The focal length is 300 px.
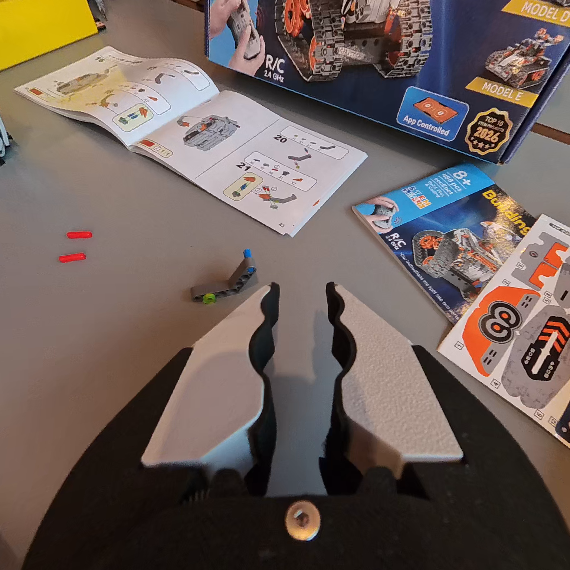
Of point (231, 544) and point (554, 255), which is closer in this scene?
point (231, 544)

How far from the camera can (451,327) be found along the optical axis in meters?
0.186

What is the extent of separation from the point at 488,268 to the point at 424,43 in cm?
17.8

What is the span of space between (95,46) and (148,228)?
340 mm

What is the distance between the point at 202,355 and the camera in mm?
92

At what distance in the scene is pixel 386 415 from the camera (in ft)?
0.223

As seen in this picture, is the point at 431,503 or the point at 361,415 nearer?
the point at 431,503

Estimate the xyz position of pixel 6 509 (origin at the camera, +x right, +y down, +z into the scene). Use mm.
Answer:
(-133, 110, 146)

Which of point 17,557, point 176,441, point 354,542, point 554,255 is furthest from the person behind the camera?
point 554,255

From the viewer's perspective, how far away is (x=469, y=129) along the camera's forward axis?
9.48 inches

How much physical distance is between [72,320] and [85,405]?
0.060 m

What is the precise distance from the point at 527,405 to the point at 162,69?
43.7cm

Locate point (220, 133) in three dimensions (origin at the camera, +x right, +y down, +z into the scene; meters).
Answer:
(-0.058, -0.140, 0.304)

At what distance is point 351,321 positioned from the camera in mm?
103

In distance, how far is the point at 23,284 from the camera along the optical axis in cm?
22.3

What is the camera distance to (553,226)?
0.743 ft

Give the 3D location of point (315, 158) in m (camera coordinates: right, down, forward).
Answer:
(0.031, -0.113, 0.287)

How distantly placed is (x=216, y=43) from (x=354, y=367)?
38.2 cm

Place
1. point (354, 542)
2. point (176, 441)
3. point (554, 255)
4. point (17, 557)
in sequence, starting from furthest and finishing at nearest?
point (554, 255) → point (17, 557) → point (176, 441) → point (354, 542)

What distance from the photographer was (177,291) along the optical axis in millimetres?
214

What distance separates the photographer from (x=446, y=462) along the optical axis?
0.186 feet

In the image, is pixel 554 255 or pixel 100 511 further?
pixel 554 255

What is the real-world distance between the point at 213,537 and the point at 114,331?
0.593 ft
